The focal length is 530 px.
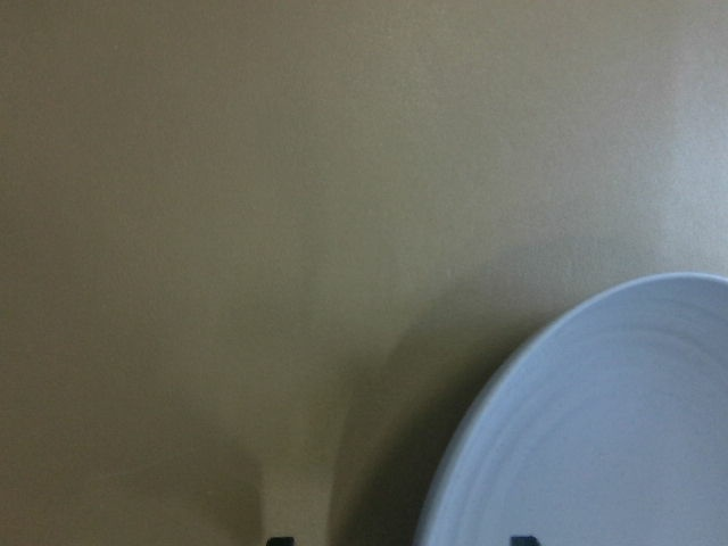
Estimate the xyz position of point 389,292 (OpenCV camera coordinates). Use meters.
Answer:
(0.008, 0.006, 0.175)

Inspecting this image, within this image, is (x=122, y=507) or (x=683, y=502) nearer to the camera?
(x=122, y=507)

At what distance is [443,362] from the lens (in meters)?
0.180

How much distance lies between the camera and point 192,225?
154 mm

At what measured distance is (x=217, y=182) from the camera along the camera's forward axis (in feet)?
0.515

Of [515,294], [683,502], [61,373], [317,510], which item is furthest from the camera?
[683,502]

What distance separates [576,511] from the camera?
0.192m

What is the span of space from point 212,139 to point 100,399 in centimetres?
8.0

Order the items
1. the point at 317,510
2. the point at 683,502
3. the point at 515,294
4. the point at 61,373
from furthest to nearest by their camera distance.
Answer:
the point at 683,502 > the point at 515,294 > the point at 317,510 > the point at 61,373

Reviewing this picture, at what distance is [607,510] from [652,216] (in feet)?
0.387

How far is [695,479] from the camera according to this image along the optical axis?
0.217 m

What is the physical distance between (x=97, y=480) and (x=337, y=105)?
0.130m

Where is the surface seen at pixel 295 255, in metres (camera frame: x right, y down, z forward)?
(-0.021, -0.006, 0.164)

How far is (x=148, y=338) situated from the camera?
0.147 m

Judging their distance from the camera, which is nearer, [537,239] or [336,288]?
[336,288]

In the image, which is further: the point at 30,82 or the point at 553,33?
the point at 553,33

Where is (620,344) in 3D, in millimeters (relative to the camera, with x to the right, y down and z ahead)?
(96, 26, 199)

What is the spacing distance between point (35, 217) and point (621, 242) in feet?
0.669

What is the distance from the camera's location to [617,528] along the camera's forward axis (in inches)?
7.85

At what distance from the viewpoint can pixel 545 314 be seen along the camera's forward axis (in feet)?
0.647

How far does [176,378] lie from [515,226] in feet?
0.415

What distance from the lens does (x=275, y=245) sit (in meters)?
0.162

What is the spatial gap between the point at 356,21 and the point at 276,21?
27 millimetres
